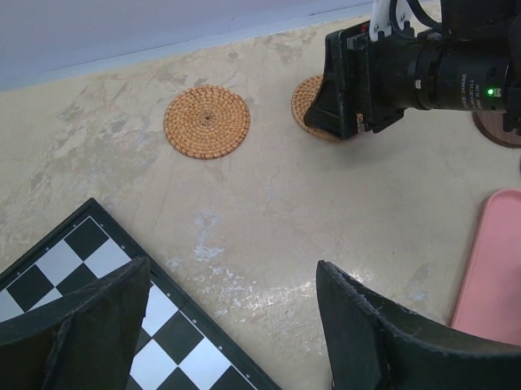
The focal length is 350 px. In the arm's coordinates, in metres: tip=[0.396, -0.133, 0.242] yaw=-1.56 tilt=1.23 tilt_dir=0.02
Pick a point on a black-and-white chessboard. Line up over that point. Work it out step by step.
Black-and-white chessboard: pixel (191, 374)
Where the gripper would land: (245, 317)
Error right in the picture ≈ -0.050 m
Error up in the picture ≈ -0.053 m
Picture right, in the arm's axes = (cos(yaw), sin(yaw)) = (cos(-1.56), sin(-1.56)) = (0.011, -1.000)
Picture up, in the arm's axes = (-sin(yaw), cos(yaw)) = (1.000, 0.011)
Move = error right × picture right + error up × picture up = -0.050 × (0.011, -1.000) + (-0.053) × (1.000, 0.011) = (-0.054, 0.049) m
New position = tip + move = (0.396, -0.133) + (-0.054, 0.049) = (0.342, -0.084) m
Distance to move = √((-0.054)² + 0.049²) = 0.073 m
Lined up already (within 0.02 m)? 0.073 ≥ 0.02, so no
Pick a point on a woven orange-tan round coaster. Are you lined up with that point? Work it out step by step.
Woven orange-tan round coaster: pixel (207, 119)
Where the gripper would land: (245, 317)
Error right in the picture ≈ -0.048 m
Error up in the picture ≈ 0.237 m
Picture right, in the arm's axes = (cos(yaw), sin(yaw)) = (cos(-1.56), sin(-1.56)) = (0.011, -1.000)
Picture up, in the arm's axes = (-sin(yaw), cos(yaw)) = (1.000, 0.011)
Move = error right × picture right + error up × picture up = -0.048 × (0.011, -1.000) + 0.237 × (1.000, 0.011) = (0.236, 0.051) m
New position = tip + move = (0.396, -0.133) + (0.236, 0.051) = (0.632, -0.082) m
Distance to move = √(0.236² + 0.051²) = 0.241 m
Lined up (within 0.02 m)? 0.241 ≥ 0.02, so no
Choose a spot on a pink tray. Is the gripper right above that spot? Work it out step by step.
Pink tray: pixel (493, 305)
Where the gripper would land: (245, 317)
Error right in the picture ≈ 0.260 m
Error up in the picture ≈ 0.009 m
Picture right, in the arm's axes = (cos(yaw), sin(yaw)) = (cos(-1.56), sin(-1.56)) = (0.011, -1.000)
Picture up, in the arm's axes = (-sin(yaw), cos(yaw)) = (1.000, 0.011)
Move = error right × picture right + error up × picture up = 0.260 × (0.011, -1.000) + 0.009 × (1.000, 0.011) = (0.012, -0.260) m
New position = tip + move = (0.396, -0.133) + (0.012, -0.260) = (0.408, -0.393) m
Distance to move = √(0.012² + (-0.260)²) = 0.260 m
Lined up (within 0.02 m)? 0.260 ≥ 0.02, so no
